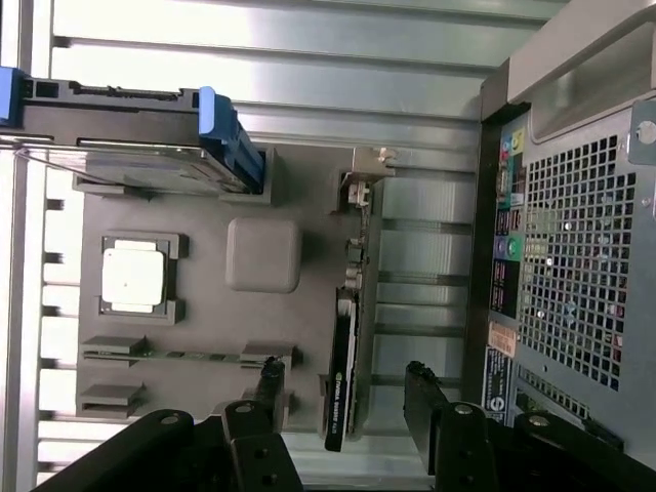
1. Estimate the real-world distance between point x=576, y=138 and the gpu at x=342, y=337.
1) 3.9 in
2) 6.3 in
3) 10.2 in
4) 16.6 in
2) 6.3 in
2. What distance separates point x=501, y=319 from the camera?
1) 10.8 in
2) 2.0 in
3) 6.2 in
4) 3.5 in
1) 10.8 in
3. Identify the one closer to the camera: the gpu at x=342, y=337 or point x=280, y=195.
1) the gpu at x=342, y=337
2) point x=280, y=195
1) the gpu at x=342, y=337
